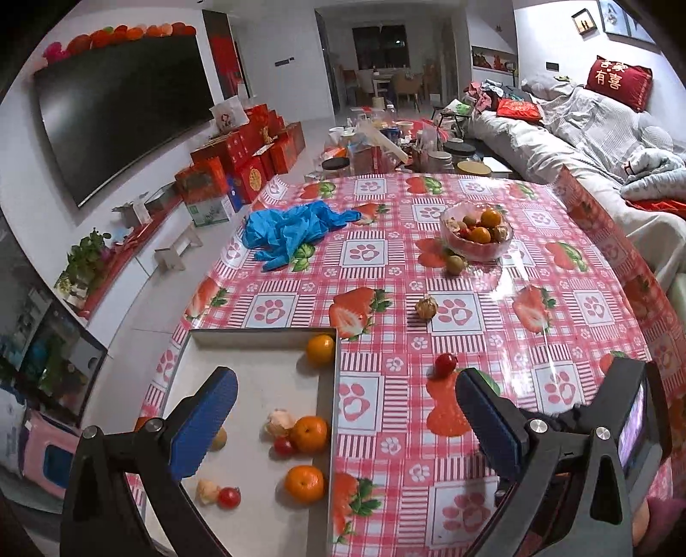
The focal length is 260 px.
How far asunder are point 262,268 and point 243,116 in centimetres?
222.8

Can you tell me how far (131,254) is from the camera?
120.3cm

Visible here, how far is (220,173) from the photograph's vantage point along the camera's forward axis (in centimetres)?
156.8

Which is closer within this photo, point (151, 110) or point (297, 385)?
point (297, 385)

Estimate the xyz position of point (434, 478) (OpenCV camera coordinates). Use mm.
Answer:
(86, 178, 197)

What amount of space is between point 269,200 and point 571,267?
658mm

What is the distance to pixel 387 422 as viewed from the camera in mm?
247

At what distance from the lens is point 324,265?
1.390 ft

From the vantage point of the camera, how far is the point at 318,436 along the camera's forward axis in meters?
0.22

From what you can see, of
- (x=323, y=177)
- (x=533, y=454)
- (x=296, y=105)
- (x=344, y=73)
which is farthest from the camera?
(x=344, y=73)

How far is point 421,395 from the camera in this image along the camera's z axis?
261 millimetres

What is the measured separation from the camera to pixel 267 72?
3058 mm

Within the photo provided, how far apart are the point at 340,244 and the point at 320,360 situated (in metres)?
0.24

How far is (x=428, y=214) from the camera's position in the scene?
48.7 centimetres

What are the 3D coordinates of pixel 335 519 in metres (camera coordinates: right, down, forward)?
(-0.009, 0.215, 0.182)

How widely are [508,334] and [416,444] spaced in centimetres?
17.9

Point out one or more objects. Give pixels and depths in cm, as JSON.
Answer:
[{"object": "grey tray", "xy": [257, 334], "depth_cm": 31.2}, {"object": "brown fruit", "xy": [455, 264], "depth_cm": 35.7}]

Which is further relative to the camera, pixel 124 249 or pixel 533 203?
pixel 124 249
